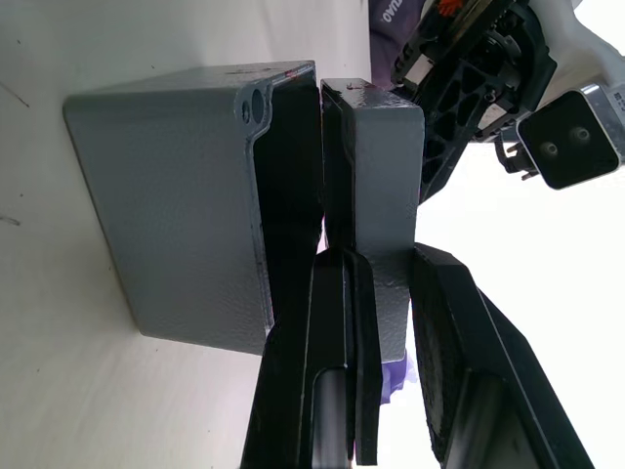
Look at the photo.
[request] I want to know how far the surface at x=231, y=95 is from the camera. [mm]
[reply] 73 millimeters
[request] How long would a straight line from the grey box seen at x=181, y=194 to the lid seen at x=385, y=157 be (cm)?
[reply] 4.5 centimeters
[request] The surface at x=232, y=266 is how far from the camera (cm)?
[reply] 8.8 centimeters
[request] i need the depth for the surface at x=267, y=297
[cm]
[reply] 9.2 centimeters
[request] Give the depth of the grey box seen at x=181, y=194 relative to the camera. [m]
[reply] 0.082 meters
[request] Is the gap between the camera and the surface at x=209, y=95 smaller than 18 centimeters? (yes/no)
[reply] yes
